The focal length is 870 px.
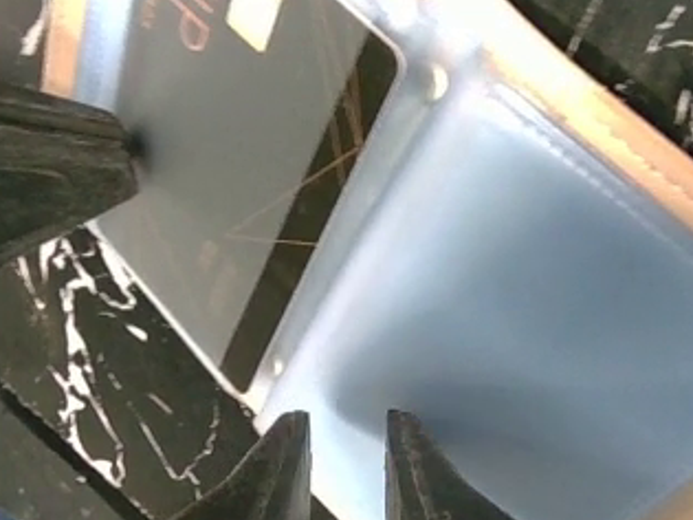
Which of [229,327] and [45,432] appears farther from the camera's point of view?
[45,432]

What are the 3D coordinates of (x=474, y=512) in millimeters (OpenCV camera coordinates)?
(15, 29, 97)

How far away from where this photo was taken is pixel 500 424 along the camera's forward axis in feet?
0.450

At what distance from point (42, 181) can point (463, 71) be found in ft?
0.253

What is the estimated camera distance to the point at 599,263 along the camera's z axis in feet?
0.386

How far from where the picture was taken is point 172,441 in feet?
0.720

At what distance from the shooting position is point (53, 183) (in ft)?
0.507

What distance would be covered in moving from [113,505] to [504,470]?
0.165 m

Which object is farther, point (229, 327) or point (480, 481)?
point (229, 327)

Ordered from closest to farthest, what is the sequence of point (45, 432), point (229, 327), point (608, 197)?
point (608, 197) → point (229, 327) → point (45, 432)

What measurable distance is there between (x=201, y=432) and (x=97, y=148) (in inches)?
3.15

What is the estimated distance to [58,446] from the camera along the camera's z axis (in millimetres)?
272

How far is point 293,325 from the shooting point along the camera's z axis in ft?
0.530

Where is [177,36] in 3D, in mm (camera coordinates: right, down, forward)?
(-30, -39, 155)

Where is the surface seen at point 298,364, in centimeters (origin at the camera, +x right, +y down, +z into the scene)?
(-0.9, 2.0, 16.4)

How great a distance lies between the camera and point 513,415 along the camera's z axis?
0.442ft

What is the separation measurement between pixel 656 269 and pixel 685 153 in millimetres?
15

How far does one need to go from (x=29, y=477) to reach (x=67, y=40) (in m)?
0.173

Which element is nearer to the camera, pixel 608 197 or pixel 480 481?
pixel 608 197

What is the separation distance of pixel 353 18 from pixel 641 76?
0.139ft

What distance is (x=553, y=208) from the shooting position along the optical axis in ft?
0.391

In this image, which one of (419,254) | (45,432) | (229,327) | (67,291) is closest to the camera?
(419,254)

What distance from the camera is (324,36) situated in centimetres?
13.4
